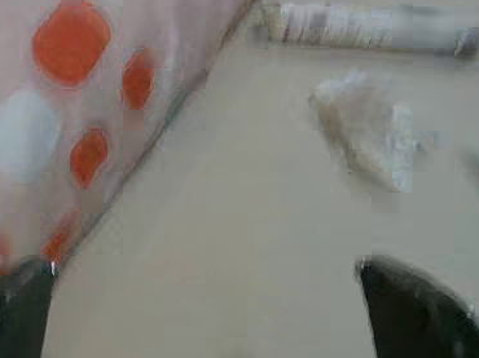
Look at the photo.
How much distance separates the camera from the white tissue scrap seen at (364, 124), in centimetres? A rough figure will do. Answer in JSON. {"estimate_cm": 26}
